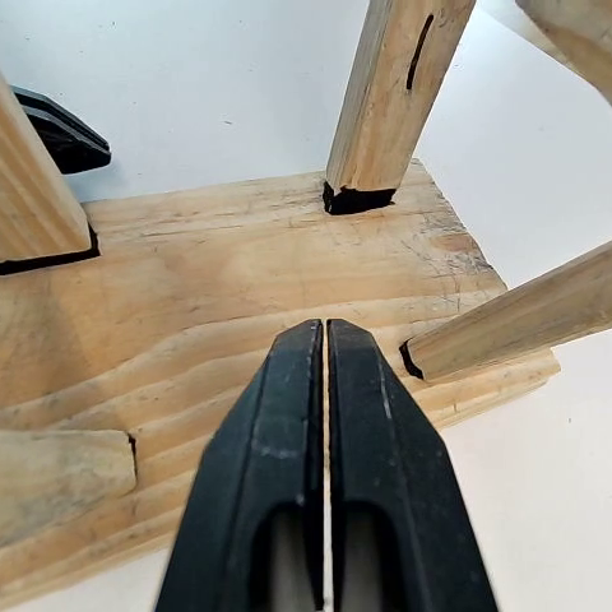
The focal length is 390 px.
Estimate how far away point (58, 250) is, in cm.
14.8
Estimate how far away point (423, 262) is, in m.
0.179
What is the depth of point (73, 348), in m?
0.137
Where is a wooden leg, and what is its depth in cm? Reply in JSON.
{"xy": [408, 41], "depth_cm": 13.6}
